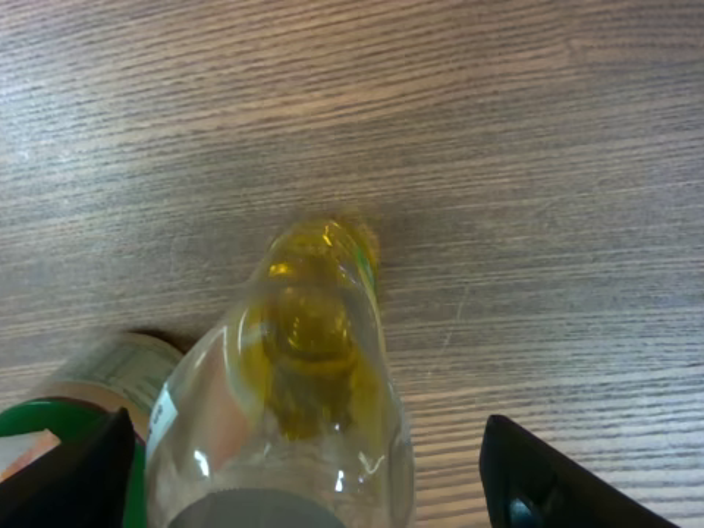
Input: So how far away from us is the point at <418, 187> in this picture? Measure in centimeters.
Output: 18.9
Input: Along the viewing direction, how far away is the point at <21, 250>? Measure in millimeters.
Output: 195
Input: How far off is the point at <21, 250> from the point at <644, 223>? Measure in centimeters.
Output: 25.7
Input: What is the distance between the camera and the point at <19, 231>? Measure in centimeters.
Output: 19.3
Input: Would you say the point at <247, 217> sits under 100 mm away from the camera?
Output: nope
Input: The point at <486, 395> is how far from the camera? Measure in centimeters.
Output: 21.1
